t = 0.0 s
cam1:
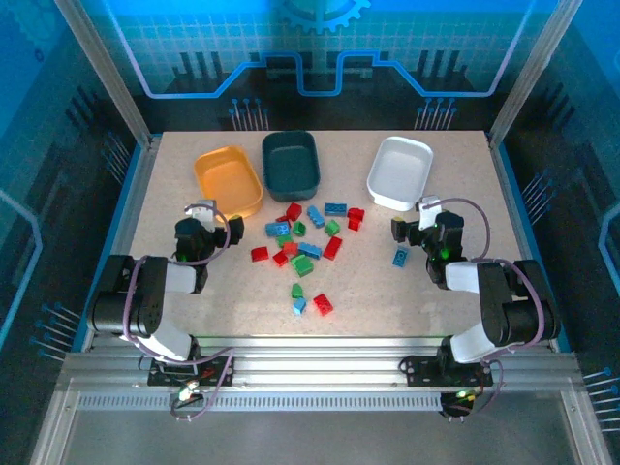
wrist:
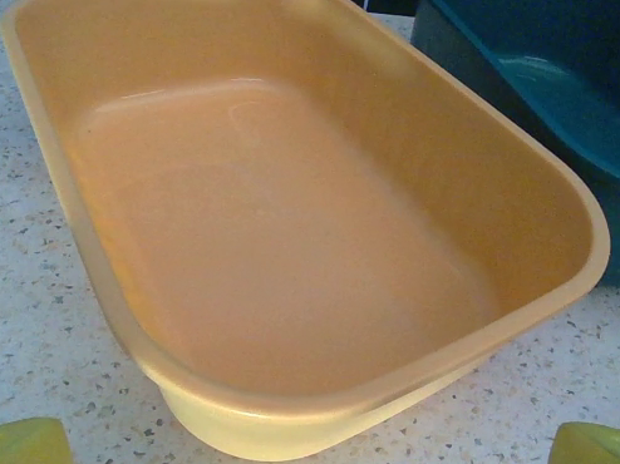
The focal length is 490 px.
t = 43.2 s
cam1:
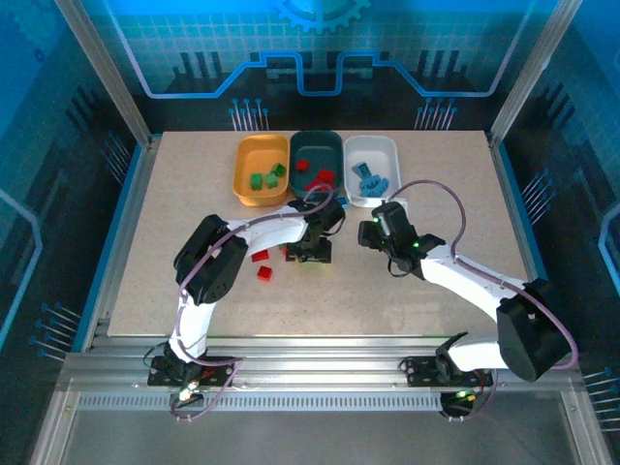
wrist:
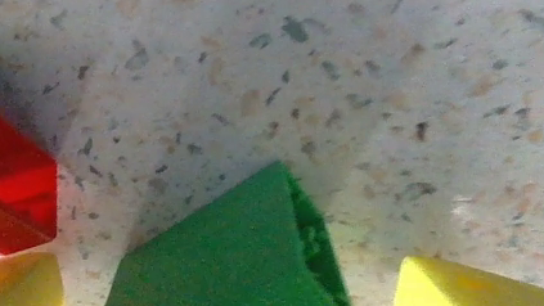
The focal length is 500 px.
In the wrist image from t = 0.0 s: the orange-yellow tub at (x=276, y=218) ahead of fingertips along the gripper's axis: 149 millimetres.
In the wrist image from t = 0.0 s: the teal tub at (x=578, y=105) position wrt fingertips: Right by 188 millimetres, then up by 20 millimetres, then forward by 292 millimetres.
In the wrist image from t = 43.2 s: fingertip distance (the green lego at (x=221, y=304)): 27 millimetres.
